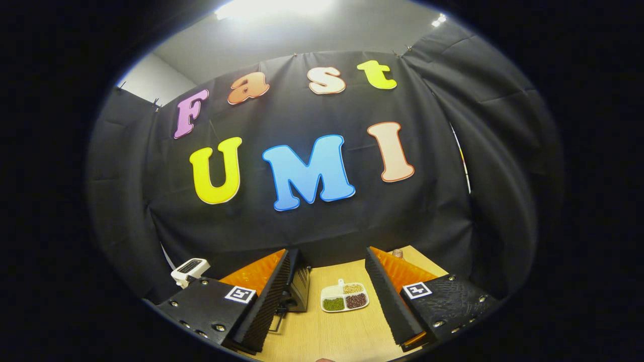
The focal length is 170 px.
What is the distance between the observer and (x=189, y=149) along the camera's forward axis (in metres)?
0.621

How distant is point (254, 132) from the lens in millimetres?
661

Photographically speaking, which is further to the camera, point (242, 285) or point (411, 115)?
point (411, 115)

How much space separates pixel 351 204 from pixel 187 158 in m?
0.877

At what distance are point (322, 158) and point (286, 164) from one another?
15.2cm

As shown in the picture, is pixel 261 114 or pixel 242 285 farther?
pixel 261 114

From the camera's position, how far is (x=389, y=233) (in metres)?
0.689

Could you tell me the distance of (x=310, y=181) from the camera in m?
0.661

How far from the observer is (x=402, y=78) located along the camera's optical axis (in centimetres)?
73.2

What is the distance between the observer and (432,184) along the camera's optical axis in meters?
0.703

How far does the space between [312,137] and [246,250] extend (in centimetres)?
66.2

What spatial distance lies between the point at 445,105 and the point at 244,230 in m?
1.331

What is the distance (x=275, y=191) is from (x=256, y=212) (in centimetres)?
14.0

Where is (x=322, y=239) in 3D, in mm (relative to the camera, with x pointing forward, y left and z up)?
(666, 5, -268)

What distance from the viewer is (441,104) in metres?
0.665

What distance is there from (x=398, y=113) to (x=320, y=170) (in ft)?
1.780

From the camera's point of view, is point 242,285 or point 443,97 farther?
point 443,97

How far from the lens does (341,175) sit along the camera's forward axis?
67.0 cm

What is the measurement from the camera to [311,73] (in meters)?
0.705

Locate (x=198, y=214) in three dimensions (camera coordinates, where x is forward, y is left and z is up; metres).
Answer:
(0.619, 0.622, -0.172)

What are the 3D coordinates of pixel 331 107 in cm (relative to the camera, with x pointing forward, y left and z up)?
(68.9, -3.9, 41.5)
